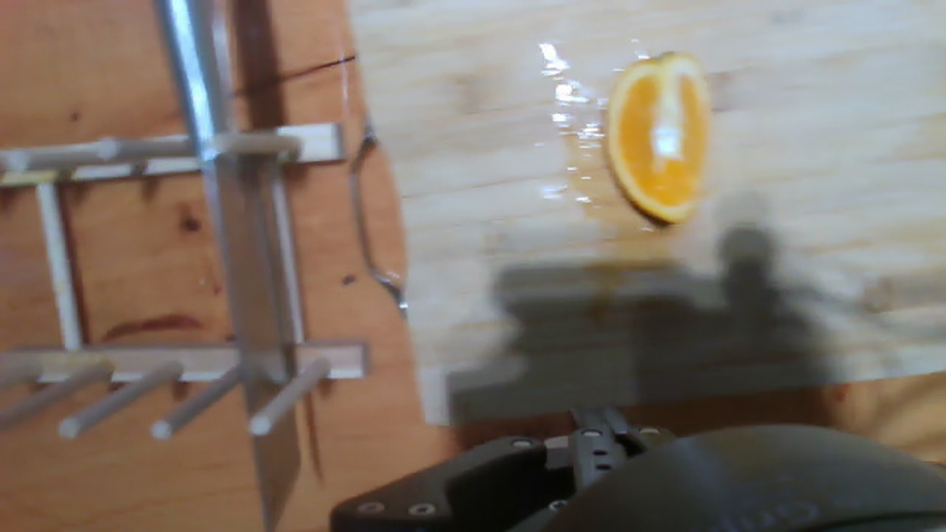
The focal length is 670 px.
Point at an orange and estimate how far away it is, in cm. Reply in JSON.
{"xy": [658, 105], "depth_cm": 31.0}
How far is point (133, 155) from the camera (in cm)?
27.9
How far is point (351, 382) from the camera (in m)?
0.395
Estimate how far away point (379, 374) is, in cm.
39.3
